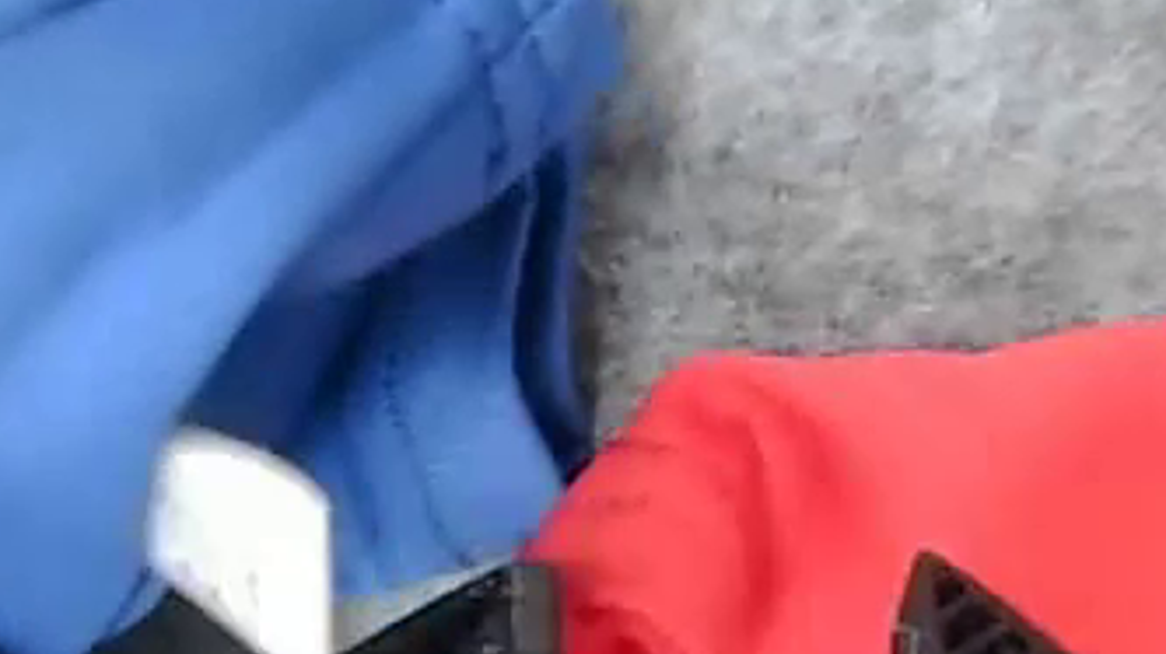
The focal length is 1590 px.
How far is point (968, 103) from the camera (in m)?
0.141
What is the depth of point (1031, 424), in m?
0.139
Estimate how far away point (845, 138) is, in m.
0.143
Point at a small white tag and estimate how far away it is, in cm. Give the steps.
Location: (243, 522)
Opposite edges: (158, 469), (330, 600)
Apparent size = sqrt((330 - 158)^2 + (600 - 469)^2) = 216 px
True size: about 1.5 cm
Distance = focal length * true size / apparent size = 1590 * 1.5 / 216 = 11.0 cm
